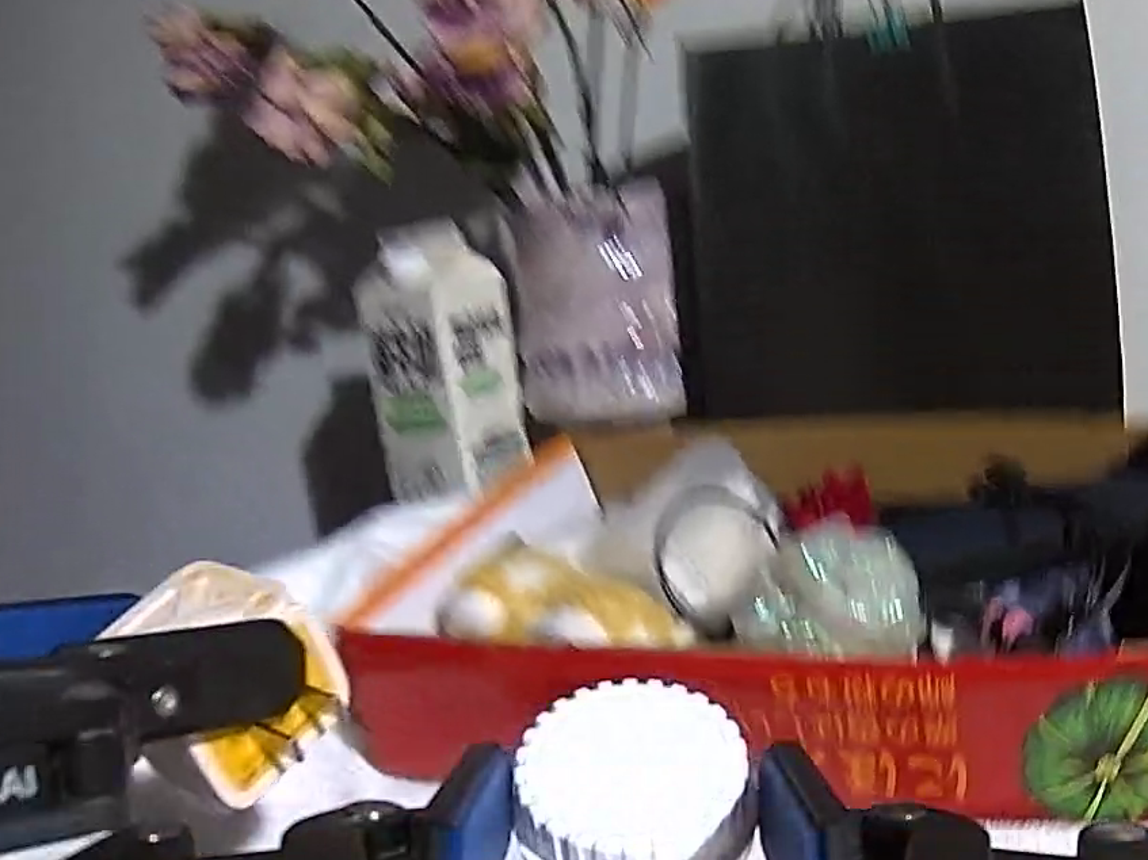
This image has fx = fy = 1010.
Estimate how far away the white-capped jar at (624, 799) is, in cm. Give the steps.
True size ≈ 3.1 cm
Opposite edges: (517, 802), (753, 797)
Size in the image = √((753 − 517)² + (802 − 797)²) = 236 px
Depth = focal length × true size / size in the image = 1010 × 3.1 / 236 = 13.3 cm
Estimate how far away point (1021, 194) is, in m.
0.50
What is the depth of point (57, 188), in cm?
106.0
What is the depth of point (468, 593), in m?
0.41
